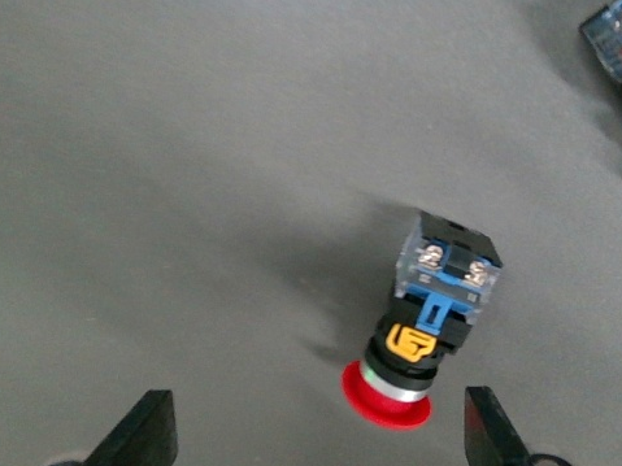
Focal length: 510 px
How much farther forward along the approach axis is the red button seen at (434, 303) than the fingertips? ~7mm.
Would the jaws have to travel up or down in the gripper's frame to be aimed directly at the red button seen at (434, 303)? Up.
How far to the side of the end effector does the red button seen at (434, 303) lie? 37mm to the right.
